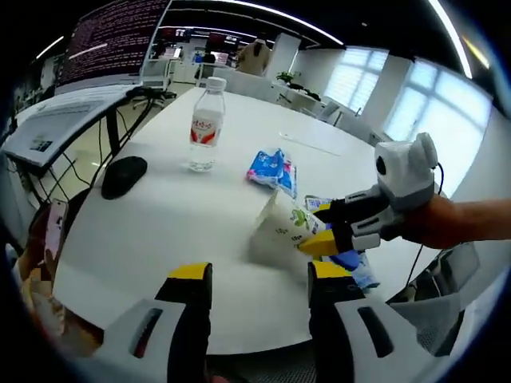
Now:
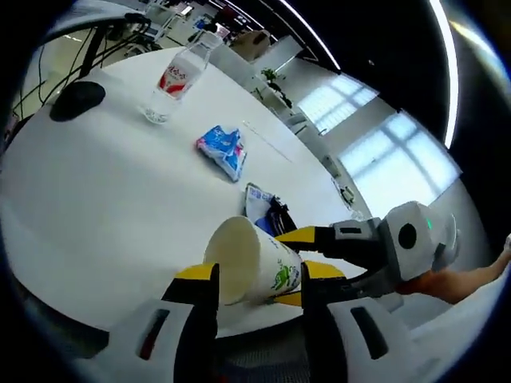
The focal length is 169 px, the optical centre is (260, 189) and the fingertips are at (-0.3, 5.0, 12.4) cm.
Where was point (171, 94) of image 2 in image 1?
[206, 144]
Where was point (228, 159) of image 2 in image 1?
[281, 181]
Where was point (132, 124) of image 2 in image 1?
[182, 180]
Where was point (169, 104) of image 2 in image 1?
[208, 152]
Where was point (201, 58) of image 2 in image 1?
[217, 102]
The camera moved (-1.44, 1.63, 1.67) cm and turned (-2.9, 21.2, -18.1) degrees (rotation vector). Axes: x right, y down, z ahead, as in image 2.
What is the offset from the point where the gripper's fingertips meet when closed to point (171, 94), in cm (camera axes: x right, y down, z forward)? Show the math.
Same point in image 1: (206, 144)
Lens distortion: too large to triangulate
Estimated depth ≈ 19.9 cm
Right of the camera ≈ -13.5 cm
Down from the camera ≈ -14.4 cm
From the fingertips = (right, down, depth) − fingertips = (-13.5, -14.4, 19.9) − (-0.3, 5.0, 12.4) = (-13.2, -19.4, 7.5) cm
Would closing now pinch that exact spot? no
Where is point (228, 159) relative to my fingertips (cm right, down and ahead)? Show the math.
Same point in image 1: (281, 181)
Lens distortion: small
Without the rotation = (281, 181) rotated by (2.9, -21.2, 18.1) degrees = (221, 169)
Parallax in y = 169 − 159 = 10 px
Pixels from centre = 169 − 189 = -20 px
Depth = (focal length × move down − pixels from centre × move ahead) / parallax = (169 × 1.63 − (-20) × 1.67) / 10 = (275.47 − (-33.4)) / 10 = 308.87 / 10 = 30.9 cm
Right of the camera ≈ -6.0 cm
Down from the camera ≈ -5.6 cm
From the fingertips = (right, down, depth) − fingertips = (-6.0, -5.6, 30.9) − (-0.3, 5.0, 12.4) = (-5.7, -10.6, 18.5) cm
Would closing now pinch that exact spot? no
